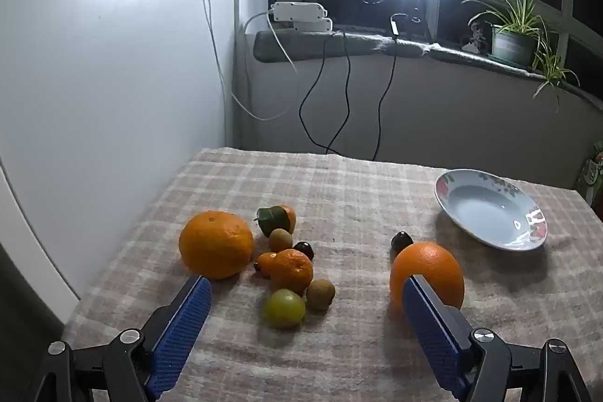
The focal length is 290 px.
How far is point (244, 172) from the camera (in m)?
0.431
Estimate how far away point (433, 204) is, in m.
0.377
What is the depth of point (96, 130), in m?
0.258
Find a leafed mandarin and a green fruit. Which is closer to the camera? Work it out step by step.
Leafed mandarin: pixel (279, 218), depth ≈ 29.9 cm
Green fruit: pixel (284, 308), depth ≈ 21.8 cm
Comparison: 21.8 < 29.9
Closer to the camera: green fruit
